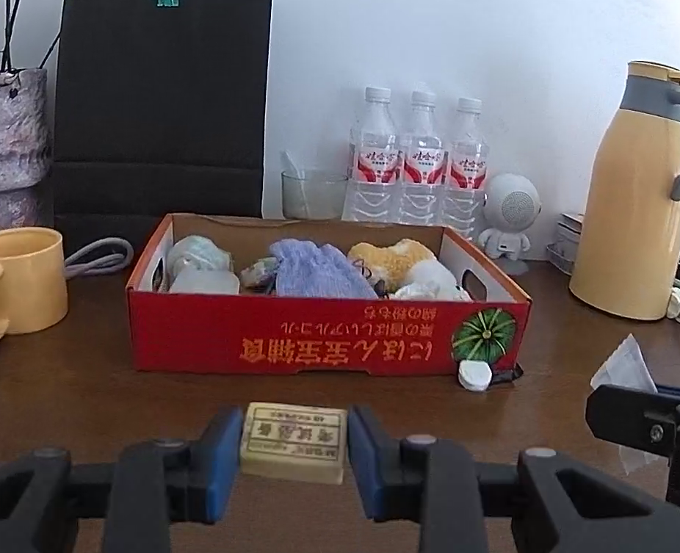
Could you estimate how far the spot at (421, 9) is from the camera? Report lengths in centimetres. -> Roughly 68.1 centimetres from the viewpoint.
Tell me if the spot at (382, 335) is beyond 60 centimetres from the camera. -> nope
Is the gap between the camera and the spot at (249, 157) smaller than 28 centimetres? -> nope
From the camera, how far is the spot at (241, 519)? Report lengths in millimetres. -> It's roughly 285 millimetres from the lens.
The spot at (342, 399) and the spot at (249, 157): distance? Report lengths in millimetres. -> Around 317 millimetres, point to point.
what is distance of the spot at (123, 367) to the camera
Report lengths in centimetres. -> About 42.0 centimetres from the camera.
